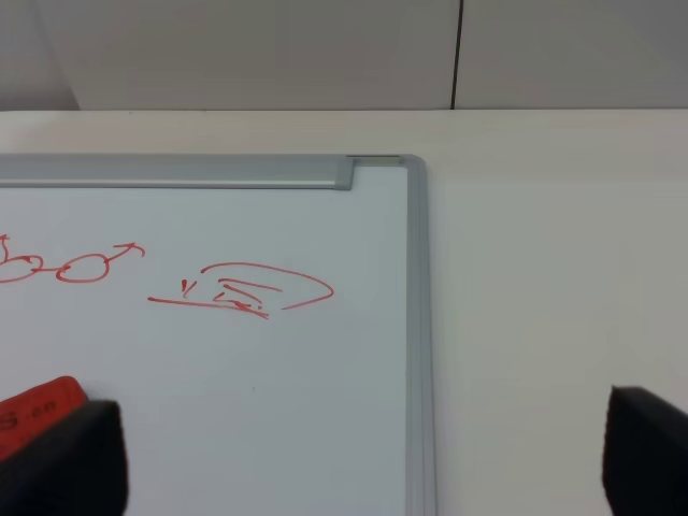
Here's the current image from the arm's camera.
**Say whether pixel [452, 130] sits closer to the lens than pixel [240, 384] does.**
No.

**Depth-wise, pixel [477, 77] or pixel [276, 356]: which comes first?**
Pixel [276, 356].

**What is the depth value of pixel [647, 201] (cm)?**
Approx. 53.9 cm.

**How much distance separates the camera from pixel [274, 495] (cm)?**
Approx. 38.3 cm.

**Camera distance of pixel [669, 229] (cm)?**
Approx. 51.7 cm.

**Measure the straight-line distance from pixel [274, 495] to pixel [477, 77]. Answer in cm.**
Approx. 41.3 cm.

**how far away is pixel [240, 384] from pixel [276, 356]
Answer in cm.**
Approx. 3.1 cm.

